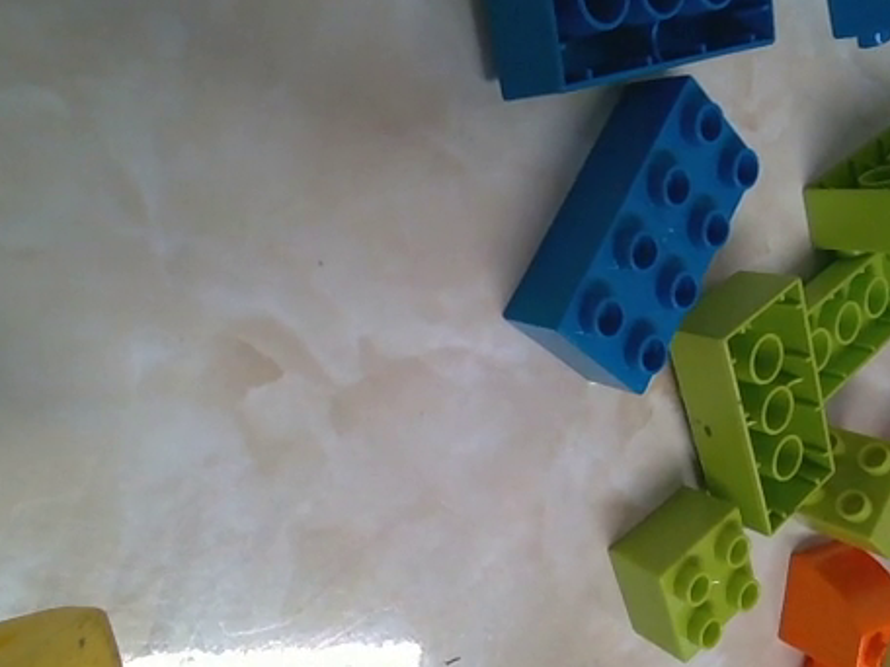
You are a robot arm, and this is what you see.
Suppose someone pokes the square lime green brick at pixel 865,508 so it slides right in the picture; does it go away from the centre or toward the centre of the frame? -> away from the centre
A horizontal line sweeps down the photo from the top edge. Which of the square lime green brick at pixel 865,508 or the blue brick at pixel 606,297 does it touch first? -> the blue brick
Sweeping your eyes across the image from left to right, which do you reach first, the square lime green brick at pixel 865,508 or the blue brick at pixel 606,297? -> the blue brick
